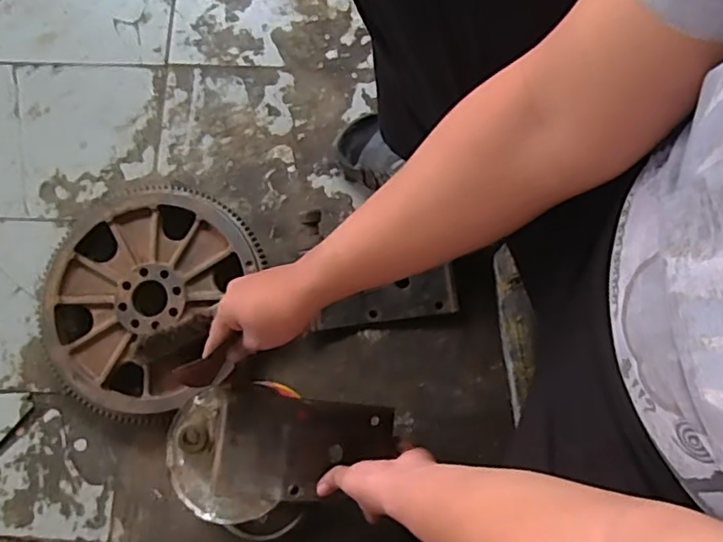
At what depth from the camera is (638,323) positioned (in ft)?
1.178

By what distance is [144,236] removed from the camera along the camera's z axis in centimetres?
81.8

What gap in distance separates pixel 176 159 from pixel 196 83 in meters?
0.121

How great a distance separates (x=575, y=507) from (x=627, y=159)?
0.221 meters

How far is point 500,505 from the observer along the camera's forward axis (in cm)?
39.7

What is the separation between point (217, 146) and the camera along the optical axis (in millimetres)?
879

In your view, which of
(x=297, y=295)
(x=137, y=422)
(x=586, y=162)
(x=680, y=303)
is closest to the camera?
(x=680, y=303)

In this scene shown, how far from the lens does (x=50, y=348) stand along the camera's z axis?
0.776m

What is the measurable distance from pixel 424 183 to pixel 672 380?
213 millimetres

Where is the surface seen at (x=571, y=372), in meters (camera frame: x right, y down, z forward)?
(0.162, 0.078, 0.464)

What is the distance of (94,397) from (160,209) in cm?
26.1

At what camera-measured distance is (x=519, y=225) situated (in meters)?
0.449

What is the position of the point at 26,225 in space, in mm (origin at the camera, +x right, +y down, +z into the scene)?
(-477, -65, 857)

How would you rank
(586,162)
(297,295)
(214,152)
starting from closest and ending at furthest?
(586,162) → (297,295) → (214,152)

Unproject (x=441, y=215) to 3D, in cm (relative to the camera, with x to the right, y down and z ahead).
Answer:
(6.0, -4.2, 45.0)

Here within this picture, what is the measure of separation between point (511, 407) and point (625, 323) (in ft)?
1.457

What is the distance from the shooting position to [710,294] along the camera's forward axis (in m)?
0.298

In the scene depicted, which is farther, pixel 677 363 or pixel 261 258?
pixel 261 258

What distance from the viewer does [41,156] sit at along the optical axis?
2.853 ft

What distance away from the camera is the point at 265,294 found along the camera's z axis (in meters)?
0.545

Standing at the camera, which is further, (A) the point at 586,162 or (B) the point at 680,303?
(A) the point at 586,162

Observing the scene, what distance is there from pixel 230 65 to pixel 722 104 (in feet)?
2.472

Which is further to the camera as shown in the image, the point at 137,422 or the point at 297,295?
the point at 137,422
